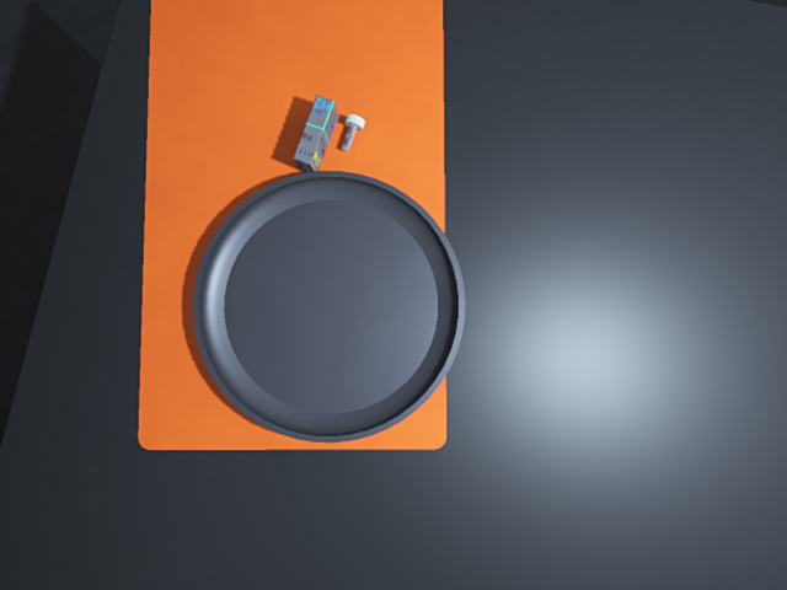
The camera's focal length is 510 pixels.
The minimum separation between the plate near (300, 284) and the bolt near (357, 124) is 2.0 cm.
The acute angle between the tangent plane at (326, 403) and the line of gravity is 90°.
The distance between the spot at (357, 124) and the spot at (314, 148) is 4.2 cm.
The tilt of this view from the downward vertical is 4°.
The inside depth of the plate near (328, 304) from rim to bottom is 1.3 cm.
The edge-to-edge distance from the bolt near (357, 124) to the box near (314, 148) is 0.8 cm.
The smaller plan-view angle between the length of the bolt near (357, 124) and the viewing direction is 18°.
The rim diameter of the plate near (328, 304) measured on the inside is 19.0 cm.
